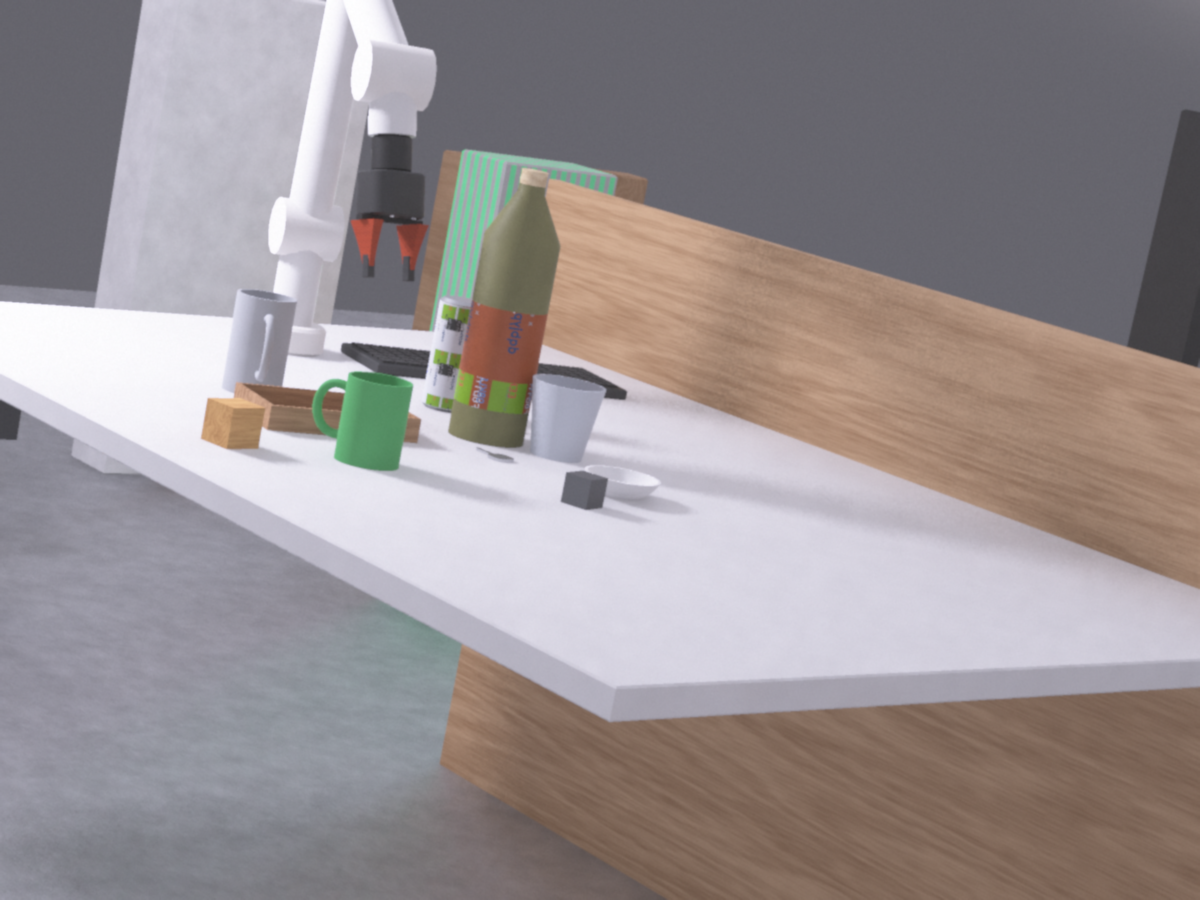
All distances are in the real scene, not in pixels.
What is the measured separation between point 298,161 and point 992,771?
1140 millimetres

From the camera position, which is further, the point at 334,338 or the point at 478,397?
the point at 334,338

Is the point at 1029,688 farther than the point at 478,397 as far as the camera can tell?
No

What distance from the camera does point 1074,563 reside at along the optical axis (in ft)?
9.53

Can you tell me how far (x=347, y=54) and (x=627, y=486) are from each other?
775 mm

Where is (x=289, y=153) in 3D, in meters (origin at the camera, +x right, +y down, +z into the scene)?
(-0.657, -0.627, 5.479)

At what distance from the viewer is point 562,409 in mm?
2891

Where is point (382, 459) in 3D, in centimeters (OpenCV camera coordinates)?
(-22.5, 1.0, 267.4)

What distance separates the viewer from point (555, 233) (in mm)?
2915

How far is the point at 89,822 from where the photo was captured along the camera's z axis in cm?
340.7

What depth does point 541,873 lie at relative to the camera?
139.56 inches

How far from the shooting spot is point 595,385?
2.95 meters

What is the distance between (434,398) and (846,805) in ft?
2.48

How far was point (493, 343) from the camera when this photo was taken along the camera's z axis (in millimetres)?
2904

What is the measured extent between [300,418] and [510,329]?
27.0cm

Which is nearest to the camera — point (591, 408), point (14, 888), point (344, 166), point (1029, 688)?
point (1029, 688)

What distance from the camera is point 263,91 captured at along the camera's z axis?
5.40 meters
